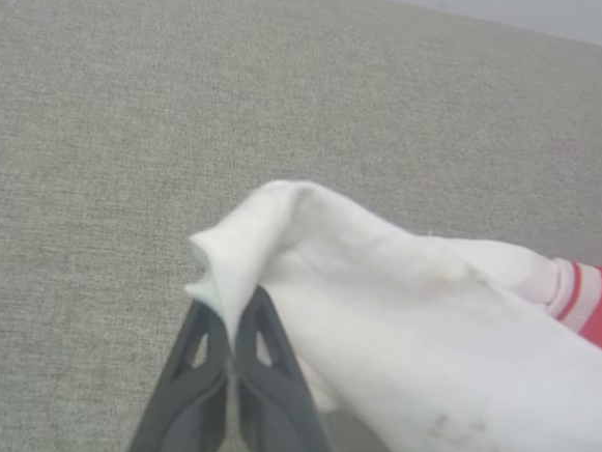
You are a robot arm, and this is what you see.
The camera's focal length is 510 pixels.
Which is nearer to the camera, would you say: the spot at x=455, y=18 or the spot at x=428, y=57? the spot at x=428, y=57
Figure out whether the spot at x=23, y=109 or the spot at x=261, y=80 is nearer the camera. the spot at x=23, y=109
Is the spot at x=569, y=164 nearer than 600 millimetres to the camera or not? yep
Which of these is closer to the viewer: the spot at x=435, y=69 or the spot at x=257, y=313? the spot at x=257, y=313
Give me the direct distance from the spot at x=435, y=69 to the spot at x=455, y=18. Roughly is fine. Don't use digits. one hundred eighteen millimetres
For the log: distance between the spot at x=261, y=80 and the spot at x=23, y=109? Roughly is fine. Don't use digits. one hundred twenty-three millimetres
